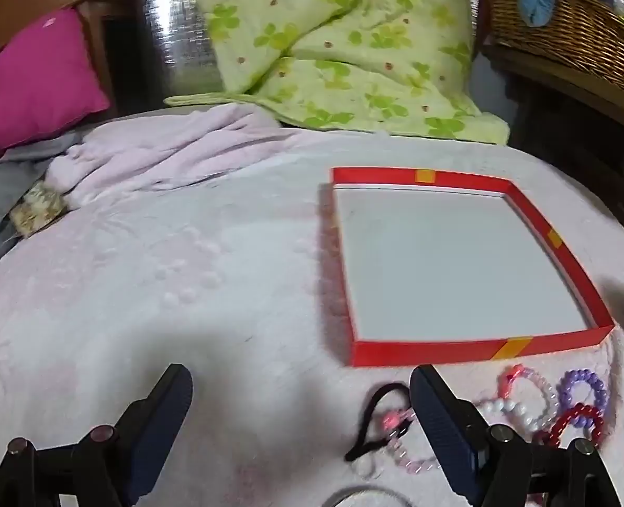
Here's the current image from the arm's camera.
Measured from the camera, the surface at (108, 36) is 24.1 inches away.
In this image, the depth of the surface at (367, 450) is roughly 6.5 inches.
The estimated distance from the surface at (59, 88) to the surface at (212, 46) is 16.7 inches.
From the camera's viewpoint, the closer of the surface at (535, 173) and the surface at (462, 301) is the surface at (462, 301).
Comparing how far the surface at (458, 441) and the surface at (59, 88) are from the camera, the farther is the surface at (59, 88).
